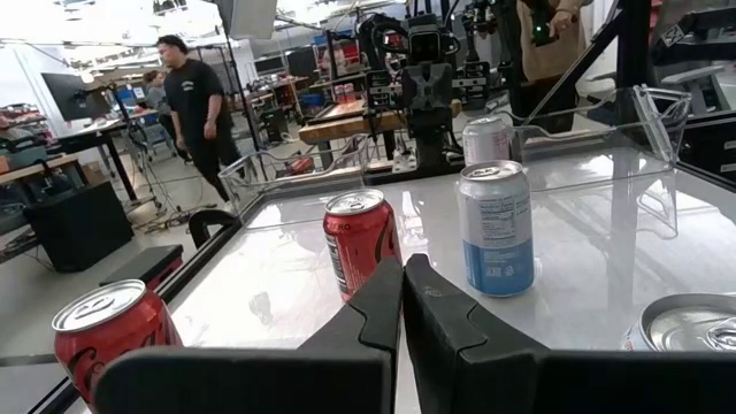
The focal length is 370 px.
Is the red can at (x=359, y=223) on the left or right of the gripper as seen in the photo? left
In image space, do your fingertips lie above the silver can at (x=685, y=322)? yes
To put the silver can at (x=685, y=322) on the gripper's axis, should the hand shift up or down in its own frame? down
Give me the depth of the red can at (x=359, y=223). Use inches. 12.5in
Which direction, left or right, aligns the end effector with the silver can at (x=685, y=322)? right
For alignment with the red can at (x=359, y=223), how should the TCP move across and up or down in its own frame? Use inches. 0.8in to the left and 2.5in down
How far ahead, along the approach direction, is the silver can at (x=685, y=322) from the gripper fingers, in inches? 0.9in
